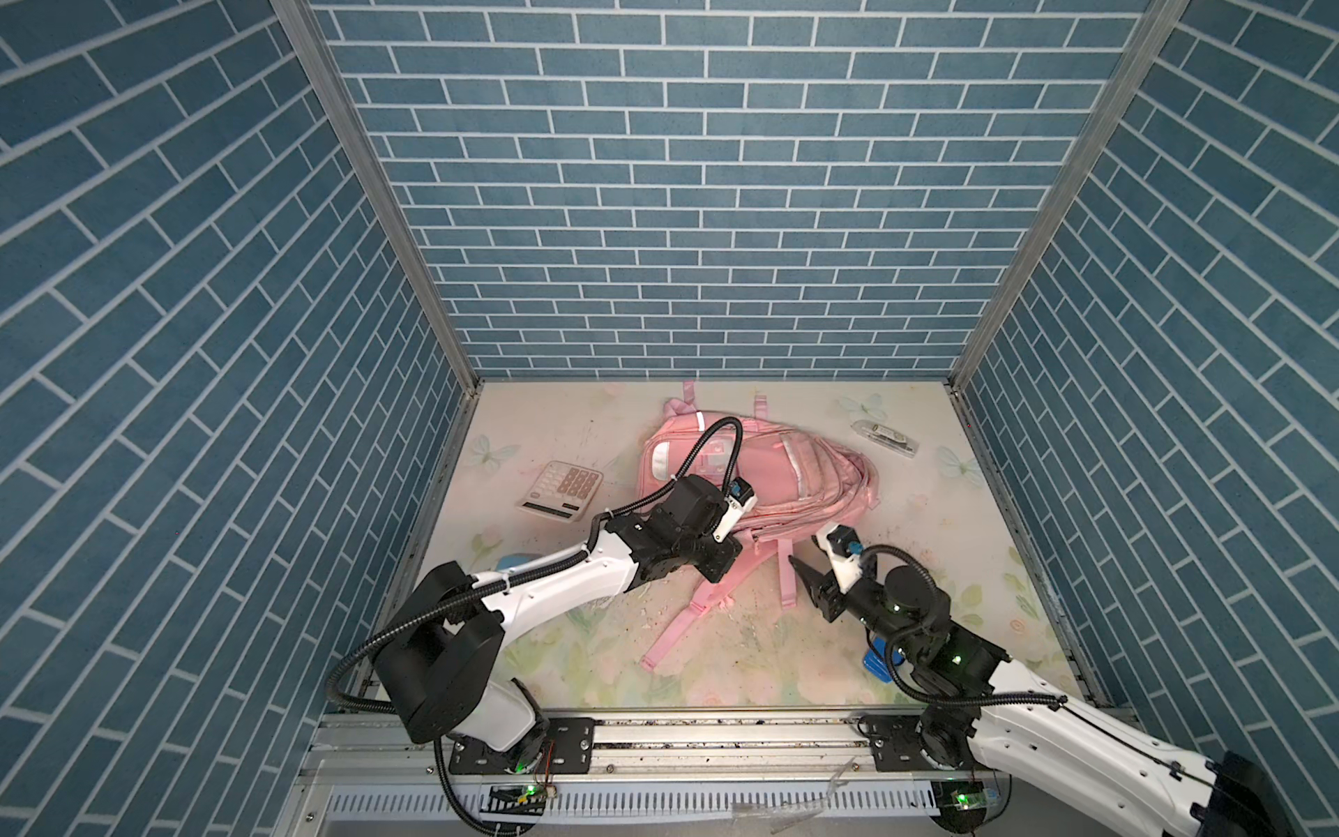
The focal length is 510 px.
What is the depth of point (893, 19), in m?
0.726
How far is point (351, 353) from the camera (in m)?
0.839
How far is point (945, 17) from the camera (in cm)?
72.6
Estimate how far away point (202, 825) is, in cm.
59.0
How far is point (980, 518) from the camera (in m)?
1.015
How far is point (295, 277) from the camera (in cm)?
72.6
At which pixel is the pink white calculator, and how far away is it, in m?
(561, 490), 1.011 m
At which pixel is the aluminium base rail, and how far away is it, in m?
(628, 752), 0.755 m
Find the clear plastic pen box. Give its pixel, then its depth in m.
(892, 439), 1.114 m
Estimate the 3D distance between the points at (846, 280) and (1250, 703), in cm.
85.3
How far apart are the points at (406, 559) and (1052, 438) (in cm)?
124.8
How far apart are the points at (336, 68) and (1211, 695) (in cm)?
149.5
